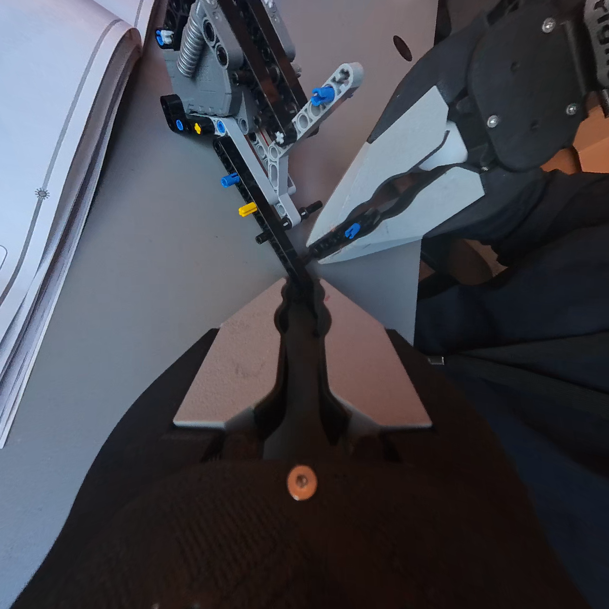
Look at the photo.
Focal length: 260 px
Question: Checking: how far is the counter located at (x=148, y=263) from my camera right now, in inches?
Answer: 4.8 in

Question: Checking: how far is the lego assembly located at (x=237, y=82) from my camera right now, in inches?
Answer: 4.2 in

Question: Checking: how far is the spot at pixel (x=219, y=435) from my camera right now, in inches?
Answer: 2.5 in

